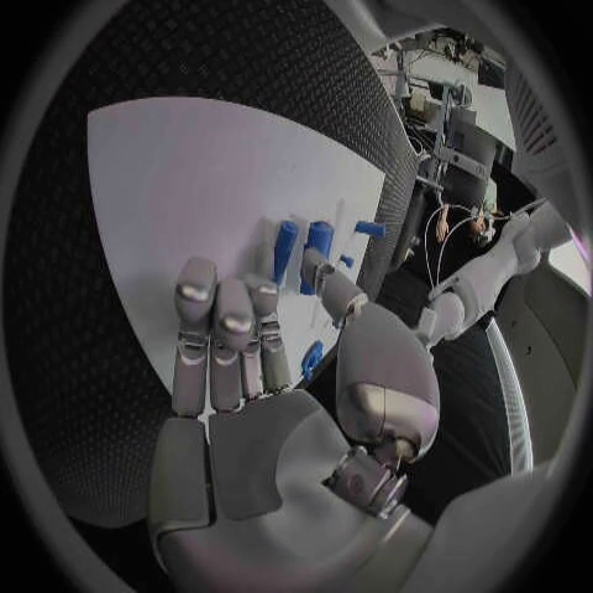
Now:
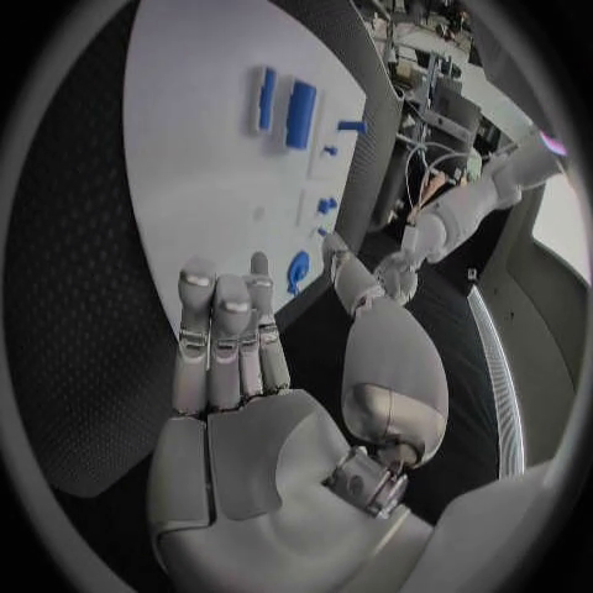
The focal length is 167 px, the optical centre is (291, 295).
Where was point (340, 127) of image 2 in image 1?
[357, 229]
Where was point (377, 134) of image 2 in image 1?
[394, 200]
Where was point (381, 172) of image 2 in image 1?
[397, 229]
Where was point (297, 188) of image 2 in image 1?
[311, 302]
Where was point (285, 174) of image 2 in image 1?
[300, 298]
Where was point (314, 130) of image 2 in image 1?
[330, 245]
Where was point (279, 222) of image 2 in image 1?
[294, 335]
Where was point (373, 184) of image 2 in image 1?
[390, 245]
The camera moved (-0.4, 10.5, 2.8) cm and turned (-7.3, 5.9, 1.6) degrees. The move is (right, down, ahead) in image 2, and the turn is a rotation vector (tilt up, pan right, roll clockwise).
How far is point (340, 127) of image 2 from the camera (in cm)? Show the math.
In image 1: (357, 229)
Lens distortion: too large to triangulate
Depth by eye: about 22.0 cm
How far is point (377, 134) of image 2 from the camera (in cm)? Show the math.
In image 1: (394, 200)
Lens distortion: too large to triangulate
Depth by eye: about 36.3 cm
